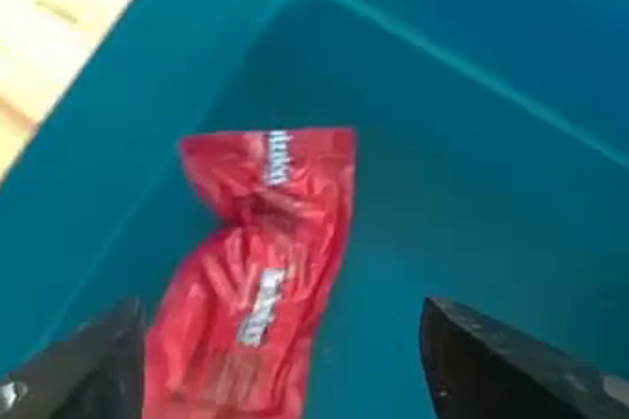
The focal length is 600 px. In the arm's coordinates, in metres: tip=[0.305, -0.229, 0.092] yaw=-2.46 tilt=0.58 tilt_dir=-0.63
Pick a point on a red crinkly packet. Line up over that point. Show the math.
Red crinkly packet: pixel (242, 305)
Going straight down, the gripper lands at: (320, 338)
Gap right in the image ≈ -0.024 m
Gap up in the image ≈ 0.010 m
Image right, in the arm's axes = (cos(yaw), sin(yaw)) = (cos(-2.46), sin(-2.46)) = (-0.777, -0.630)
Image up, in the arm's axes = (-sin(yaw), cos(yaw)) = (0.630, -0.777)
Move = gap right × image right + gap up × image up = -0.024 × (-0.777, -0.630) + 0.010 × (0.630, -0.777) = (0.025, 0.007) m
New position = tip + move = (0.305, -0.229) + (0.025, 0.007) = (0.330, -0.222) m
Length of the move = √(0.025² + 0.007²) = 0.026 m
Lined up before the move (within 0.02 m)? 0.026 ≥ 0.02, so no
